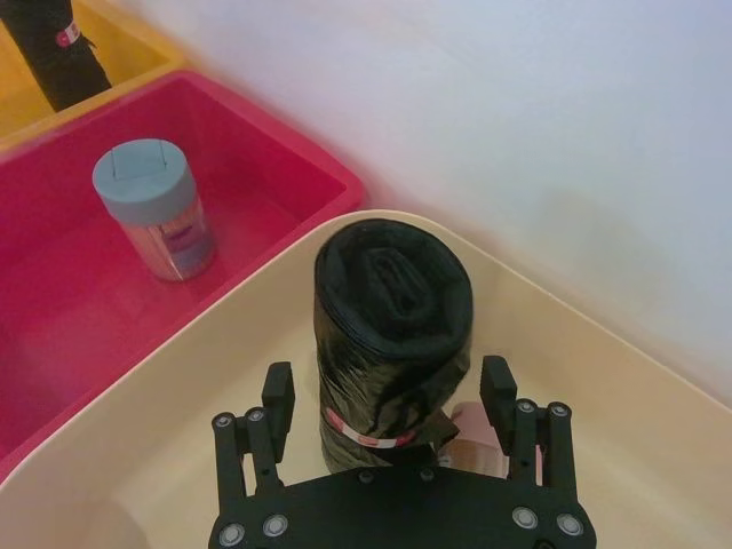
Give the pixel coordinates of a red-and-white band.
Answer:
(368, 440)

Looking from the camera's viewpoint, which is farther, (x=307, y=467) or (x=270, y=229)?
(x=270, y=229)

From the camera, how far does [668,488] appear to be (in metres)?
0.23

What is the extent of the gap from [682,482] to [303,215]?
266mm

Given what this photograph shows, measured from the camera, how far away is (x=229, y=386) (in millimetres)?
249

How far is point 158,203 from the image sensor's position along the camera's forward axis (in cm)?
23.4

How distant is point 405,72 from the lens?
226 millimetres

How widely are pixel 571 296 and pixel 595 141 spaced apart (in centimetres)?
8.9

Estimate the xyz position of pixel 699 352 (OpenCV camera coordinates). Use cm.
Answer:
(15.2, 3.6, 20.5)

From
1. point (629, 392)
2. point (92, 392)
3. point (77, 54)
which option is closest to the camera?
point (92, 392)

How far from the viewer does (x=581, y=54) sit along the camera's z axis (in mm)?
163

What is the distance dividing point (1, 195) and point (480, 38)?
0.28 meters

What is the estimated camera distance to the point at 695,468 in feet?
0.71

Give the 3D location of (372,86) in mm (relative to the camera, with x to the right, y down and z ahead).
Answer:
(2, -104, 248)

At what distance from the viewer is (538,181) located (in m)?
0.21

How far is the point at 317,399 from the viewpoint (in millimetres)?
257

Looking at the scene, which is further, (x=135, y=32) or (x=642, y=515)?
(x=135, y=32)

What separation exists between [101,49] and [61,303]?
22.8 cm
